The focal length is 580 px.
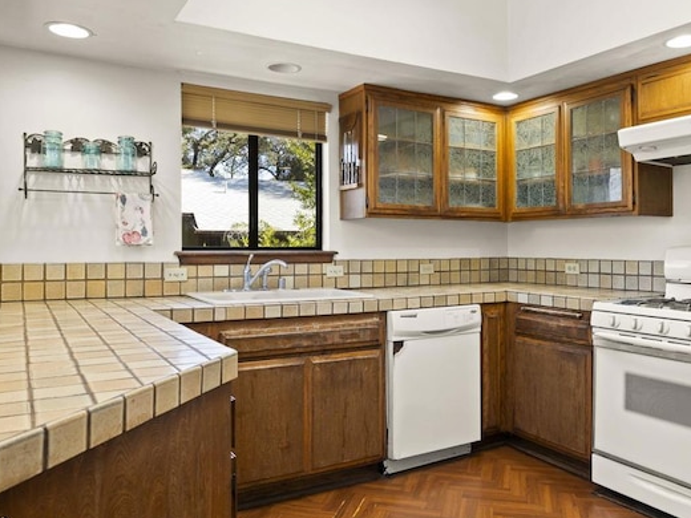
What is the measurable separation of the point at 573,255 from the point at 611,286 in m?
0.36

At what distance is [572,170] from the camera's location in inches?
133

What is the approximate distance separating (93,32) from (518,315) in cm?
259

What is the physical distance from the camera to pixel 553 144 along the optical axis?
3.50 metres

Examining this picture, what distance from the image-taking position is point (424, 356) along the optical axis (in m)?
3.04

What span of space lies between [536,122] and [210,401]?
303cm

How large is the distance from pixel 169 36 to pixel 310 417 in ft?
6.16

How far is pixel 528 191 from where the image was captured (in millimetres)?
3694

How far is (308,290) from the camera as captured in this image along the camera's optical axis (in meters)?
3.43

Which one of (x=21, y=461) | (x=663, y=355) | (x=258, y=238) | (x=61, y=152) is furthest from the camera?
(x=258, y=238)

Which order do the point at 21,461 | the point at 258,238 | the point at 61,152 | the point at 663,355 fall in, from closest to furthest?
the point at 21,461 → the point at 663,355 → the point at 61,152 → the point at 258,238

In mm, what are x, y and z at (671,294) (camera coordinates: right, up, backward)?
(1671, -180, -2872)

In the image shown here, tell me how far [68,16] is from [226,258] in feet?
4.54

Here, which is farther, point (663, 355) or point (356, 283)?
point (356, 283)

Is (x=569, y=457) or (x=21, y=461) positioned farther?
(x=569, y=457)

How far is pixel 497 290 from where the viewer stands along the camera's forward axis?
337 cm

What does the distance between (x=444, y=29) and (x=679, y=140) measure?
1.36 m

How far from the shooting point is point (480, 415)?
3.25 m

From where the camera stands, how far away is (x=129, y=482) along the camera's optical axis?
1075 millimetres

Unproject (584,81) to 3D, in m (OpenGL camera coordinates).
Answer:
(1.39, 1.03, -3.30)

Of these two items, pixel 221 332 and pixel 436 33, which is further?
pixel 436 33

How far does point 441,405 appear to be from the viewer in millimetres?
3097

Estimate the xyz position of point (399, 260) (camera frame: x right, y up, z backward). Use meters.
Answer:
(0.36, -0.01, -3.79)
